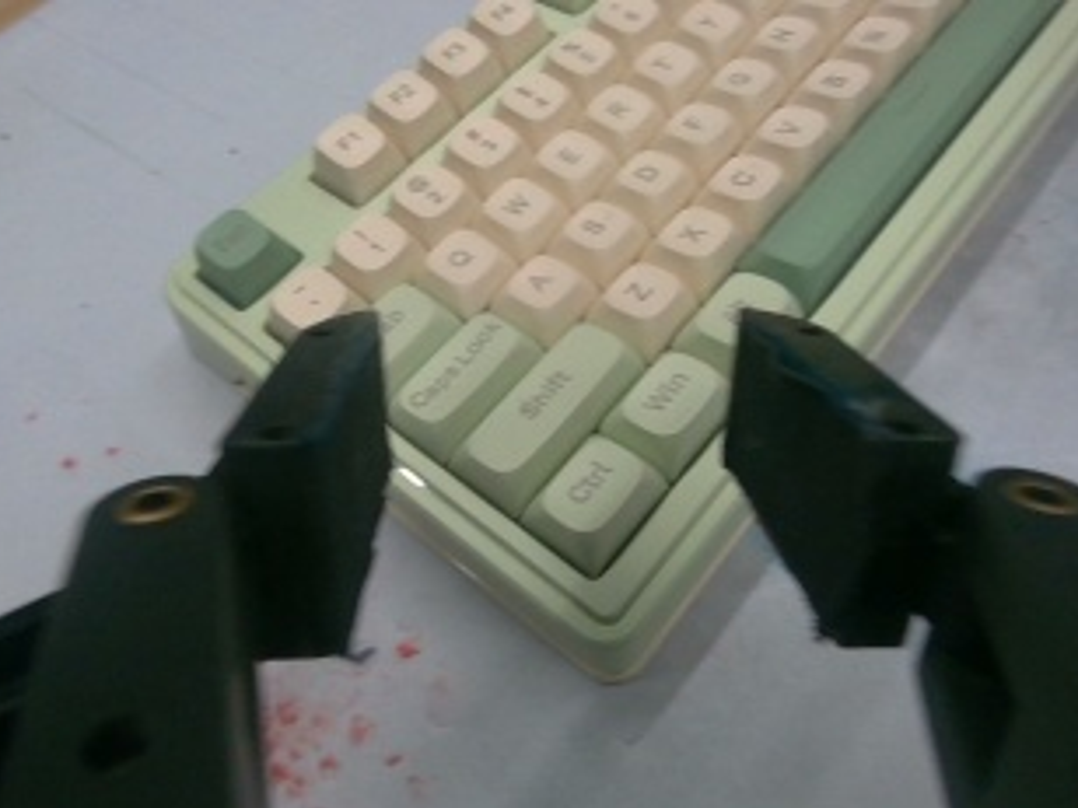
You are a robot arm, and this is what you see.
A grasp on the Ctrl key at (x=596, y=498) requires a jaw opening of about 1.7 centimeters.
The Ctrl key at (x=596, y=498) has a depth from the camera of 13.4 centimeters.
